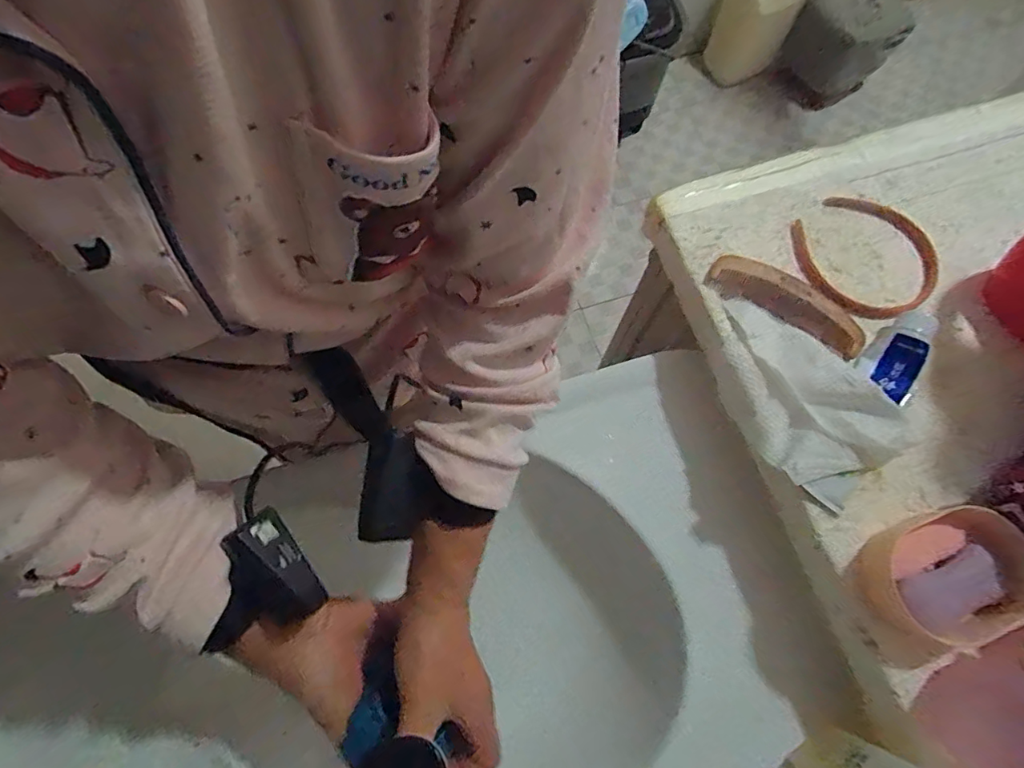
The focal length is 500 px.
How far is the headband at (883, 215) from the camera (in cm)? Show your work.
Opposite edges: (793, 255), (938, 255)
Physical span ≈ 14.5 cm
Apparent span = 938 - 793 = 145 px
Distance from the camera = focal length · physical span / apparent span = 500 · 14.5 / 145 = 50.0 cm
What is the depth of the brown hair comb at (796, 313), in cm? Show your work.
Opposite edges: (710, 265), (864, 346)
Physical span ≈ 16.7 cm
Apparent span = √((864 - 710)² + (346 - 265)²) = 174 px
Distance from the camera = focal length · physical span / apparent span = 500 · 16.7 / 174 = 48.0 cm
